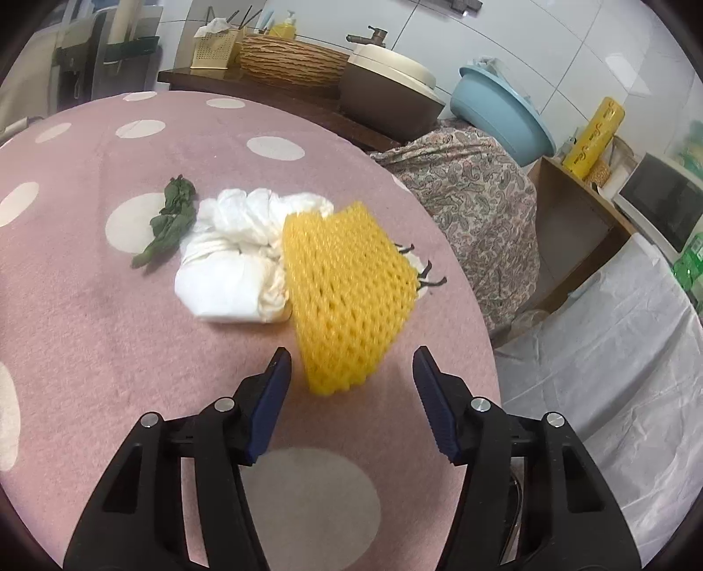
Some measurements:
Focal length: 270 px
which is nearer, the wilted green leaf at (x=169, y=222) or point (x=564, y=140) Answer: the wilted green leaf at (x=169, y=222)
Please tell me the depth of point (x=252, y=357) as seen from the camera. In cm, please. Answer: around 12.6 cm
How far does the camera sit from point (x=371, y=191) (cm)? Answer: around 29.4 cm
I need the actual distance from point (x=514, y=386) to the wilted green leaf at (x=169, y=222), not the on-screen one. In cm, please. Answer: around 59.8 cm
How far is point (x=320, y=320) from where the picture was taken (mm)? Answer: around 117 mm
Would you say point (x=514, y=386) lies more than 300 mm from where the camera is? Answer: yes
